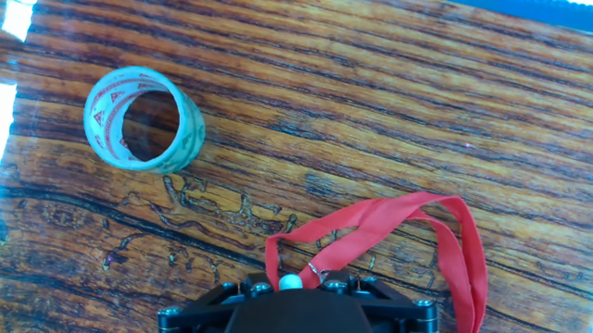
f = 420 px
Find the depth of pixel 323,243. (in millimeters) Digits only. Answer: 403
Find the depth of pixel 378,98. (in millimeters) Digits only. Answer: 409
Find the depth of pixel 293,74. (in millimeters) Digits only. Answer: 413
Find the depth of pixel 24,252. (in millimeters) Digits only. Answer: 411
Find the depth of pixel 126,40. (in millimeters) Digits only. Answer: 420
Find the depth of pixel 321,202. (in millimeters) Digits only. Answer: 405
